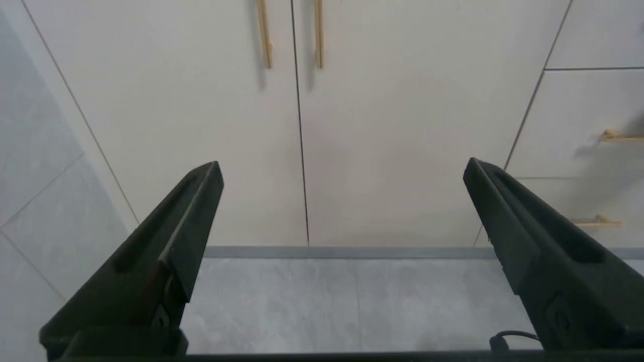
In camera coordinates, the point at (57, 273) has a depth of 0.62 m.
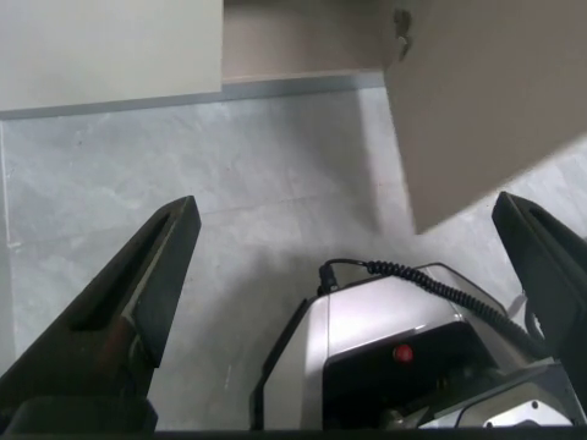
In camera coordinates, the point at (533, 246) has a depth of 0.12 m.
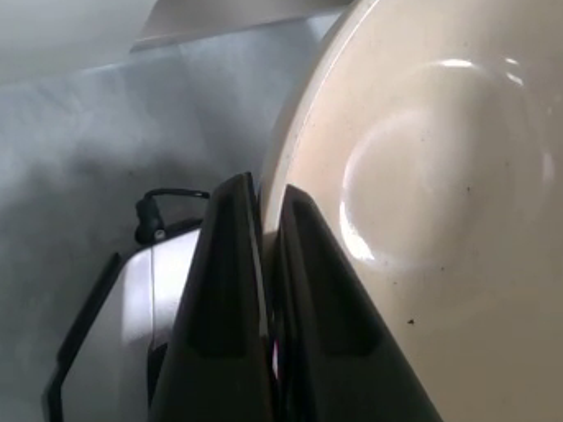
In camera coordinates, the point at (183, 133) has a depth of 0.78 m.
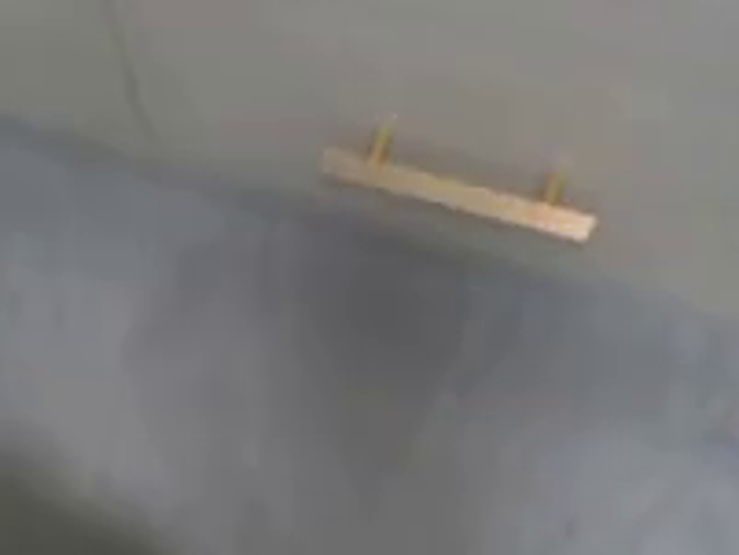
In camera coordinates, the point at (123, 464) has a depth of 0.81 m.
